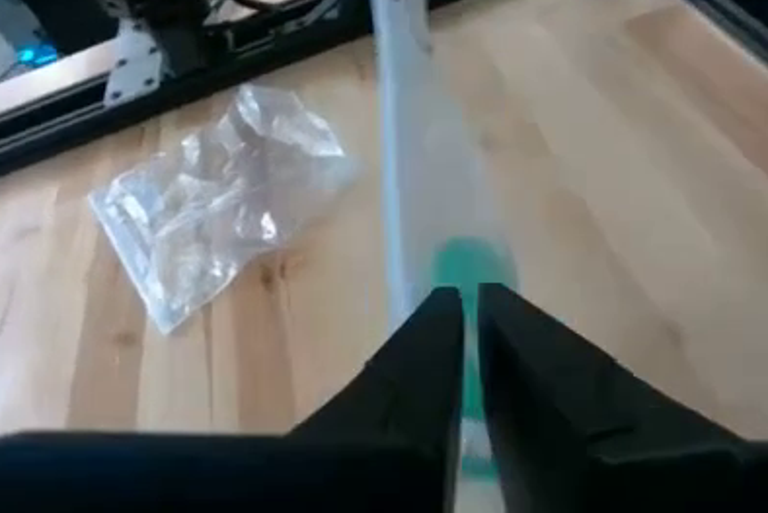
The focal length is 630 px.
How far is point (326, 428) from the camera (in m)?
0.060
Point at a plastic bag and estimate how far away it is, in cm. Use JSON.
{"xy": [211, 205], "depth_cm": 43.2}
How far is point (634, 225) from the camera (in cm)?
33.0
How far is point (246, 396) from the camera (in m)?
0.324
